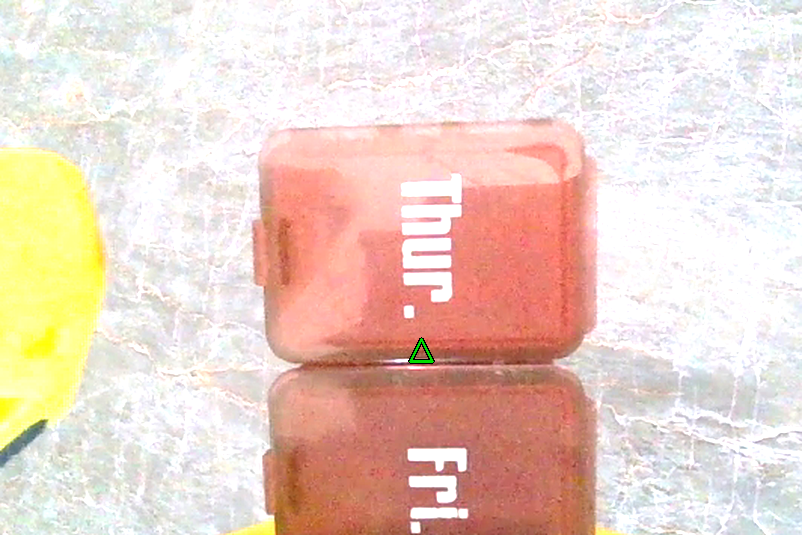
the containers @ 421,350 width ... 1 inch
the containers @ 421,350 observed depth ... 3 inches
